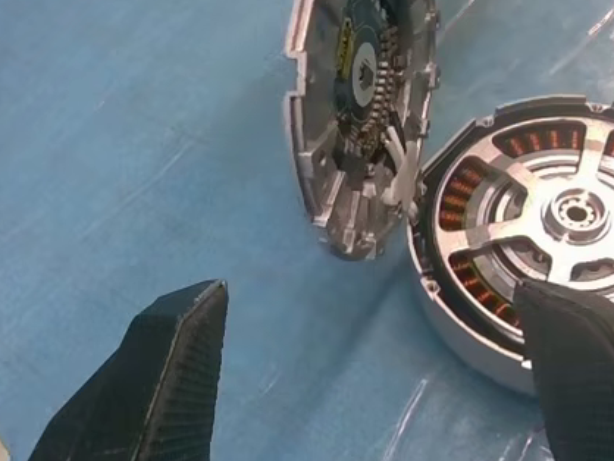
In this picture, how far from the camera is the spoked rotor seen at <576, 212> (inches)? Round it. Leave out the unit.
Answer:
6
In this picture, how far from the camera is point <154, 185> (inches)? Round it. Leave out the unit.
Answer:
10
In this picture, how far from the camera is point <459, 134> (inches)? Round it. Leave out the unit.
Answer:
7
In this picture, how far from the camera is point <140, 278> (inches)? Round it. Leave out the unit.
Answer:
9
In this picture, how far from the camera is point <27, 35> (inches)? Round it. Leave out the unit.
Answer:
13
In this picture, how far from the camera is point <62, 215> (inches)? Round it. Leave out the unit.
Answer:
10
